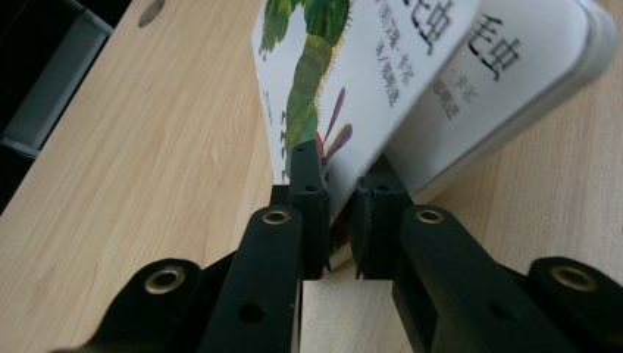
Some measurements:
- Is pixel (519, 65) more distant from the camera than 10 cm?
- Nope.
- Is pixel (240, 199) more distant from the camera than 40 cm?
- Nope.
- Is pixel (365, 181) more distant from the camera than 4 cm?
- Yep.
